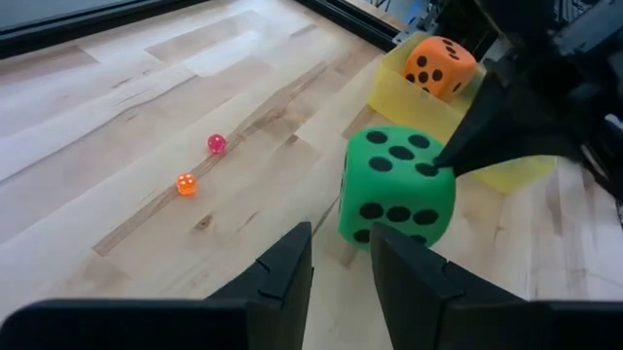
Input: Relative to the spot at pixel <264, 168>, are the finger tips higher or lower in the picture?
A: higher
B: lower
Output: B
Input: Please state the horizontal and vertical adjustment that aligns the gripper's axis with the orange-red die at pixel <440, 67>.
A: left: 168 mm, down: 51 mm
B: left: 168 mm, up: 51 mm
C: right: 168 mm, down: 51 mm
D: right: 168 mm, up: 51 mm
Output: D
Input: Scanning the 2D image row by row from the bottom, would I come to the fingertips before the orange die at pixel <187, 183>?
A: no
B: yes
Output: B
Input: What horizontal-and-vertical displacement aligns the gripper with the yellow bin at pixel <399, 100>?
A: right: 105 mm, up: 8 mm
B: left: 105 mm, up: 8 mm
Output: A
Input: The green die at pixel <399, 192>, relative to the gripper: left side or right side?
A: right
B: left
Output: A
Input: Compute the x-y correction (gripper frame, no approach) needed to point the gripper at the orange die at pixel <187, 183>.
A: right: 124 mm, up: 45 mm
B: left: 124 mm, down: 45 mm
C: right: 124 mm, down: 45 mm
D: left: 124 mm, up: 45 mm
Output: B
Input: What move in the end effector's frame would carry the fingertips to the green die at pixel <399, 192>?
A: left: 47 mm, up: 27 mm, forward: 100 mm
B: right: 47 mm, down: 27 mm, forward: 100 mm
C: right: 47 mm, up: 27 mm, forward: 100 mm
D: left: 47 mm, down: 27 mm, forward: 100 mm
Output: B
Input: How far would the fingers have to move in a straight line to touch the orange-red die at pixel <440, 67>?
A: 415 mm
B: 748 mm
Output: A
